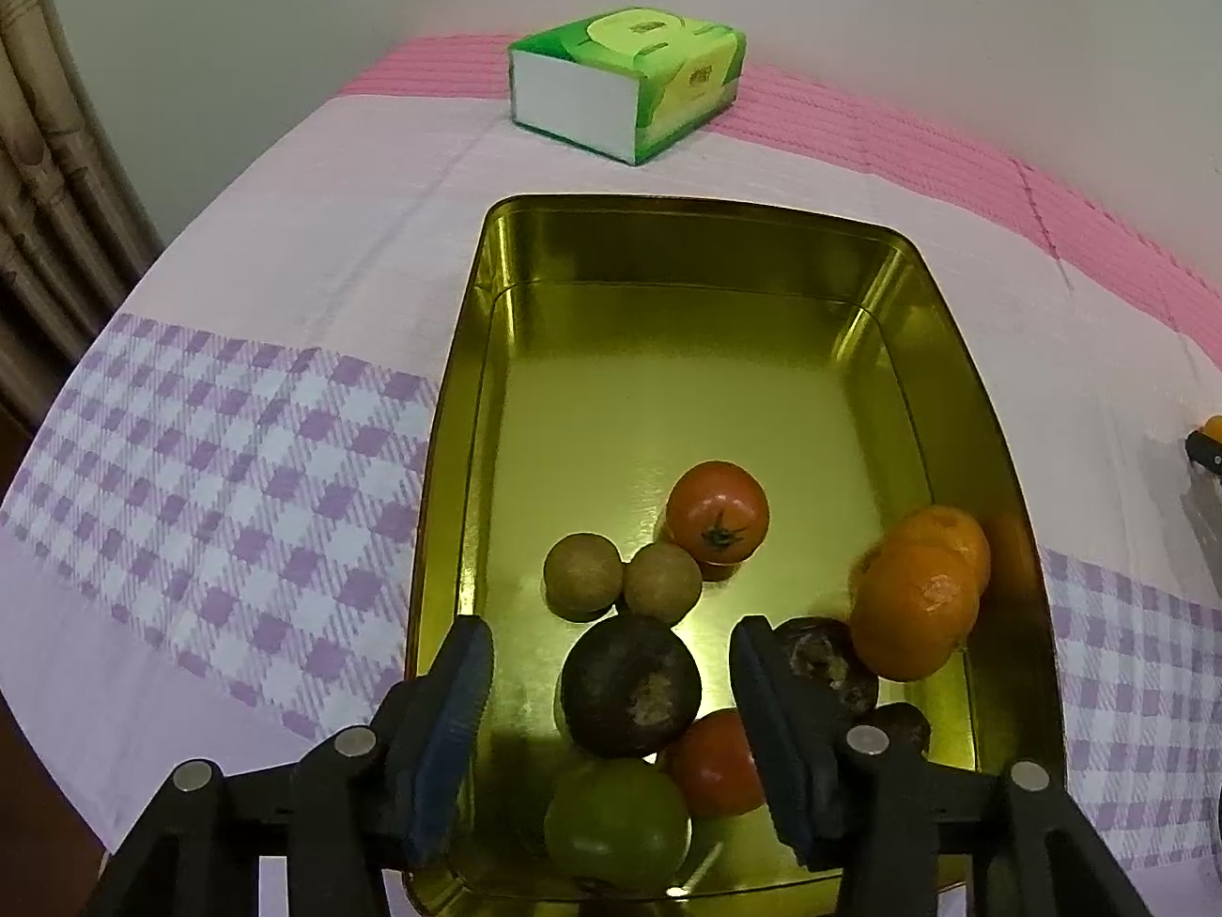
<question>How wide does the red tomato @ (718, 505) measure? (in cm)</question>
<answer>3.1 cm</answer>
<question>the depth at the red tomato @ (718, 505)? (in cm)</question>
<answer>16.6 cm</answer>
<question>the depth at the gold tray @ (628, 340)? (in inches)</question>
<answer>8.9 in</answer>
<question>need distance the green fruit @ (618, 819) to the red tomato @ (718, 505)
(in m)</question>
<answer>0.091 m</answer>
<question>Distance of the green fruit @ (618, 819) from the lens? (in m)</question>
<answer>0.121 m</answer>
